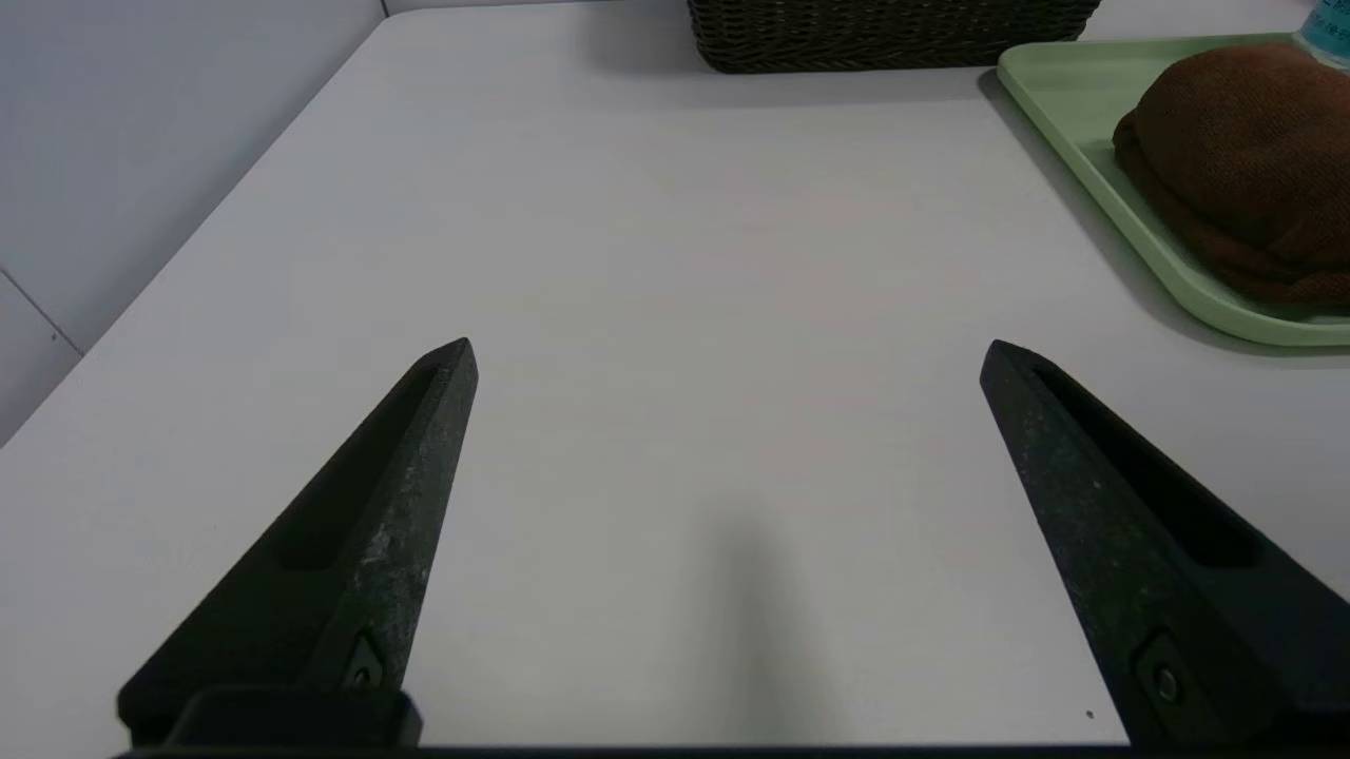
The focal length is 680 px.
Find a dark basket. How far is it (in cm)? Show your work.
Location: (762, 35)
Edge pixels: (696, 36), (1076, 36)
Size in pixels = 1076 - 696 = 380 px
True size: about 23.2 cm
Distance from the camera = focal length * true size / size in pixels = 680 * 23.2 / 380 = 41.5 cm
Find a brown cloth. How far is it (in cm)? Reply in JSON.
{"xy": [1235, 133], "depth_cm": 27.1}
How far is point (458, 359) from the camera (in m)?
0.111
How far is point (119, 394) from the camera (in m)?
0.258
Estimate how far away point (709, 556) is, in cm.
19.9
